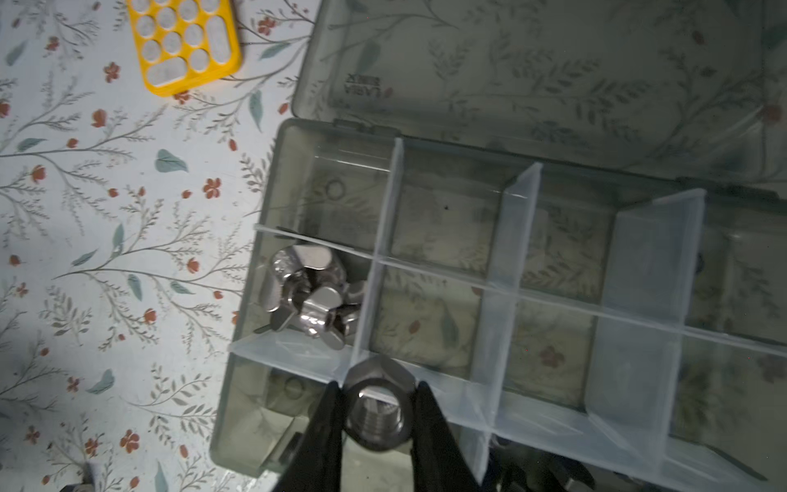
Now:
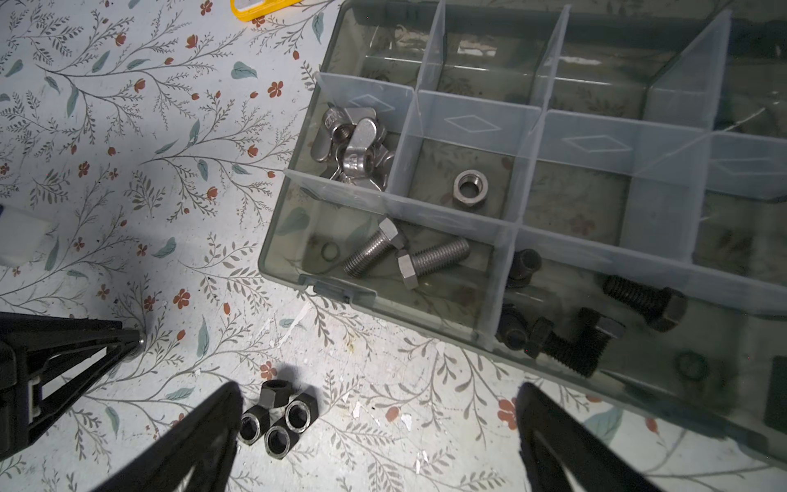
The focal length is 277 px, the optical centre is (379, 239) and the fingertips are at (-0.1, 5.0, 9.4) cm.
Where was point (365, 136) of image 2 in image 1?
[324, 299]
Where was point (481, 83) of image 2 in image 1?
[445, 193]
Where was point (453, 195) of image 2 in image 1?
[422, 327]
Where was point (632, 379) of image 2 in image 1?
out of view
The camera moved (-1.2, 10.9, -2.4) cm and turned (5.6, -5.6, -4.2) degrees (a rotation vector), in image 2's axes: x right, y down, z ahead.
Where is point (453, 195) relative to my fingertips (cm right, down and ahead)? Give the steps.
Same point in image 1: (422, 327)
Lens distortion: small
Without the rotation = (422, 327) rotated by (-5.6, 5.6, 4.2) degrees = (444, 364)
Parallax in y = 364 - 195 = 169 px
Pixels from centre = 364 - 239 = 125 px
Depth = (focal length * move down - pixels from centre * move ahead) / parallax = (277 * 10.9 - 125 * (-2.4)) / 169 = (3019.3 - (-300)) / 169 = 3319.3 / 169 = 19.6 cm
Right of the camera: about 5.3 cm
Down from the camera: about -2.9 cm
From the fingertips = (right, down, depth) - fingertips = (5.3, -2.9, 19.6) - (-0.1, 5.0, 9.4) = (5.4, -7.9, 10.2) cm
Would closing now pinch that exact spot? no
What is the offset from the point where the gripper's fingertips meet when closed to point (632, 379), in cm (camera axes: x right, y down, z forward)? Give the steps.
Same point in image 1: out of view, so can't triangulate
Depth: about 16.7 cm
Right of the camera: about 15.4 cm
Down from the camera: about 8.0 cm
From the fingertips = (right, down, depth) - fingertips = (15.4, 8.0, 16.7) - (-0.1, 5.0, 9.4) = (15.5, 3.0, 7.3) cm
Would closing now pinch that exact spot? no
